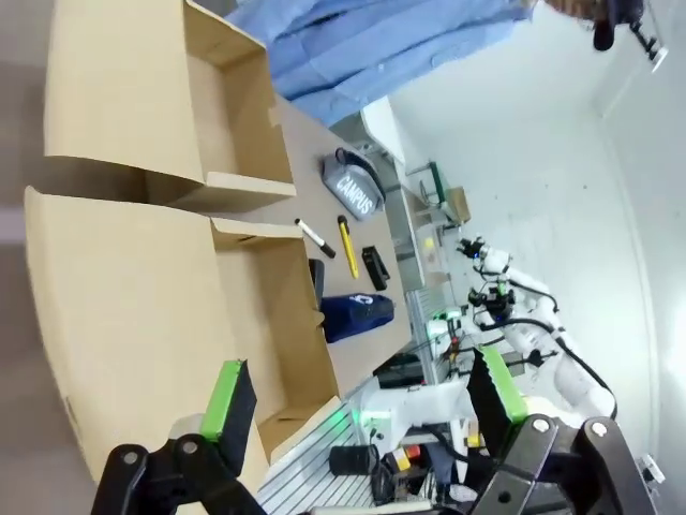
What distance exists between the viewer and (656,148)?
2.332 m

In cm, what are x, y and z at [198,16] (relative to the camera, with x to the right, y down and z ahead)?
(-18.1, -31.0, 39.7)

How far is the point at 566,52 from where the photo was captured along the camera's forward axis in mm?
2329

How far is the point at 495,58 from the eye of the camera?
244.3 centimetres

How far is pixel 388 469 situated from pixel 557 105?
3.473 meters

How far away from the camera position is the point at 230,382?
120 mm

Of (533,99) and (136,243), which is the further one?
(533,99)

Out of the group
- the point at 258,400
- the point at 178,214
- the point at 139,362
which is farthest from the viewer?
the point at 258,400

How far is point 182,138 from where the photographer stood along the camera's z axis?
32.0 cm

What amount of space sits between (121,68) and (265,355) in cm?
39.1

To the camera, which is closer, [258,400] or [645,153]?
[258,400]

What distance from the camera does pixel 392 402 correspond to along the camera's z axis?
1.027 metres

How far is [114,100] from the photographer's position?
0.774 feet

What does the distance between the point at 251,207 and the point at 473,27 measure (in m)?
0.595

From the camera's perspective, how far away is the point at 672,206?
230.9 cm

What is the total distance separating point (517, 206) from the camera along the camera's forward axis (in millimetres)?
3325

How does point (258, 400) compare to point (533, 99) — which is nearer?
point (258, 400)

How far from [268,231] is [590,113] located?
382.6cm

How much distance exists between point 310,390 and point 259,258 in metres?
0.196

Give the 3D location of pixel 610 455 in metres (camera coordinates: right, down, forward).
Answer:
(0.067, 0.048, 0.072)

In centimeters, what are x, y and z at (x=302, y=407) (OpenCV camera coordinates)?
(-5.3, 19.2, 49.5)

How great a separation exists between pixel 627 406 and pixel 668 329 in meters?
0.826

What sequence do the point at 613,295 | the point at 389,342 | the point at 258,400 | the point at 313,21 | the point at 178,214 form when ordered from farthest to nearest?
the point at 613,295 > the point at 389,342 > the point at 313,21 > the point at 258,400 > the point at 178,214
